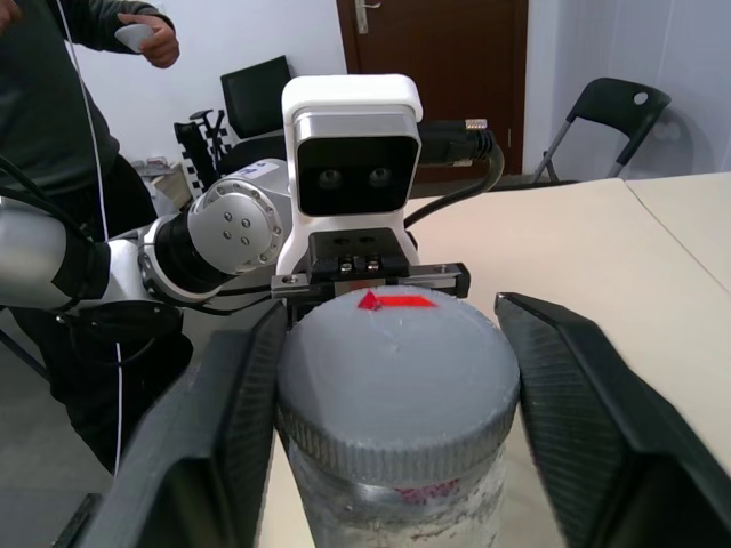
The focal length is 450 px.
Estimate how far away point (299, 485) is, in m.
0.09
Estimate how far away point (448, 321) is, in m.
0.09
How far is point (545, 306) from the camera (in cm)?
8.7
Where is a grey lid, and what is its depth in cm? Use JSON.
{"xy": [400, 396], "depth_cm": 7.8}
